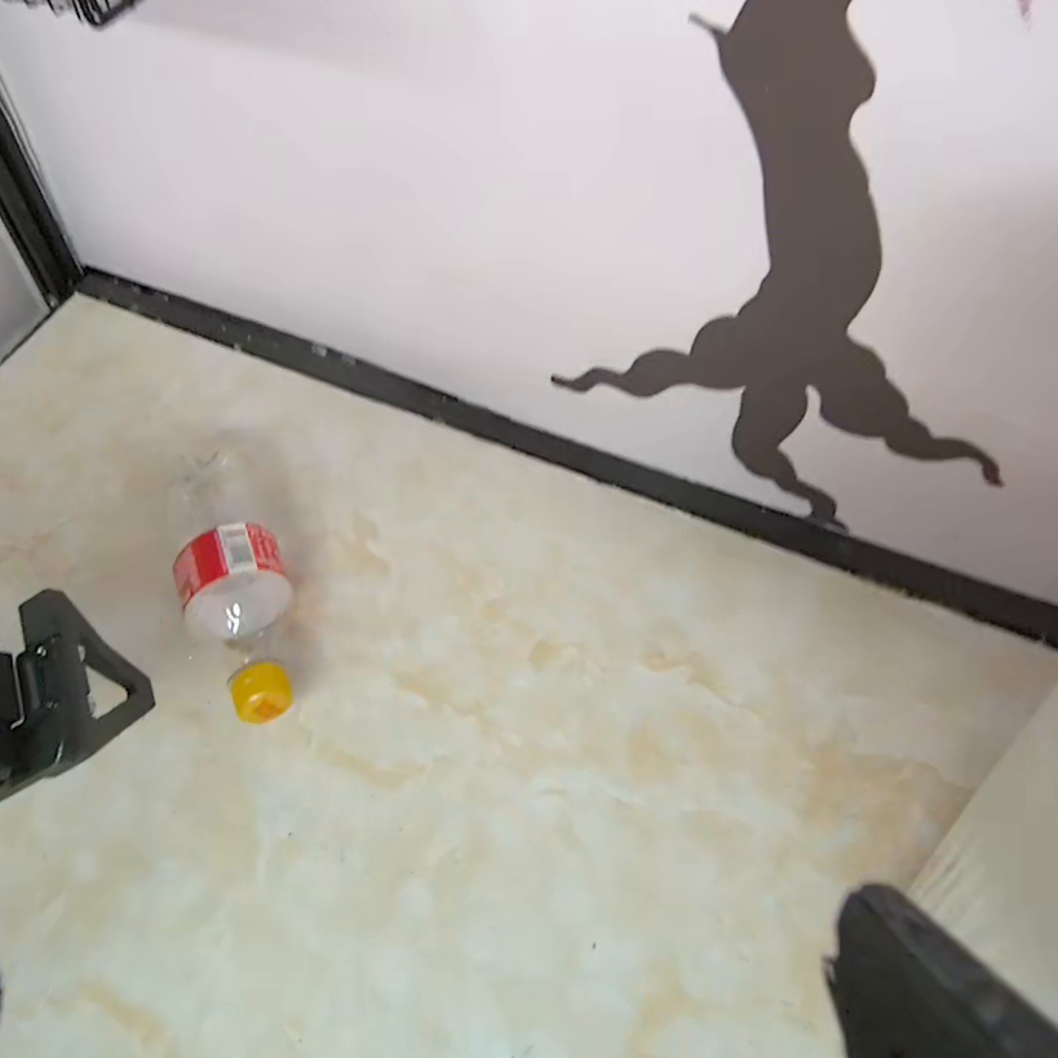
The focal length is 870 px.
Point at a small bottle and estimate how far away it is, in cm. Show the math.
Location: (228, 570)
Opposite edges: (196, 464), (272, 718)
Size in the image = √((272 - 196)² + (718 - 464)²) = 265 px
Actual size ≈ 15.3 cm
Depth = focal length × actual size / size in the image = 870 × 15.3 / 265 = 50.2 cm
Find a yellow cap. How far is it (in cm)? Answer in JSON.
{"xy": [261, 689], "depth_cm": 45.0}
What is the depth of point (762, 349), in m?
0.49
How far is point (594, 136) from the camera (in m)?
0.45
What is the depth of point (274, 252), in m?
0.63
